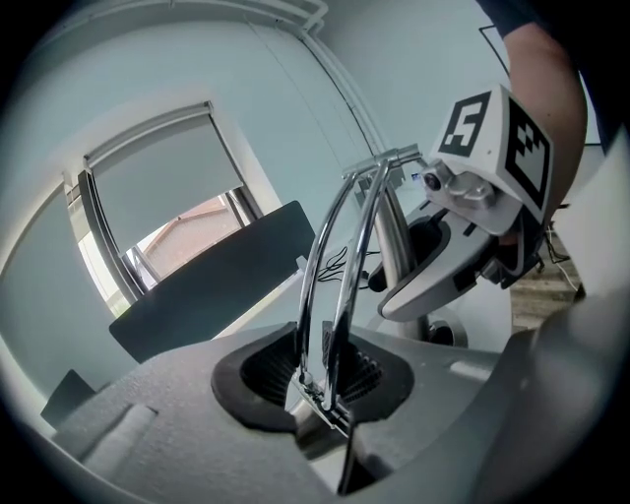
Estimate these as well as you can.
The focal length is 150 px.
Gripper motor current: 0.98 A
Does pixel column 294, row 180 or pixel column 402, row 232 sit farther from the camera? pixel column 294, row 180
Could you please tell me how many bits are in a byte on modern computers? Eight bits
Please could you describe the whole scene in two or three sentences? The view is round and distorted, with dark corners and a grey gripper with black ridged pads along the bottom. Curved, shiny metal rods rise from between the pads, and a person's arm is on the right beside a white device with square markers. Behind them are pale walls, a window with a partly lowered blind and a dark panel in front of it.
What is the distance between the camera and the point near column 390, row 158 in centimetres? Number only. 9.4
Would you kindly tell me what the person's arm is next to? The white device with black-and-white markers
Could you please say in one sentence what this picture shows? It is a fisheye view from a gripper's camera in a pale-walled room, with shiny metal rods held close up and another device bearing black-and-white markers nearby.
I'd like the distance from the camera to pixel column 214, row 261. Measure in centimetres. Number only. 40.2
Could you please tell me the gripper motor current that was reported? 0.98 A
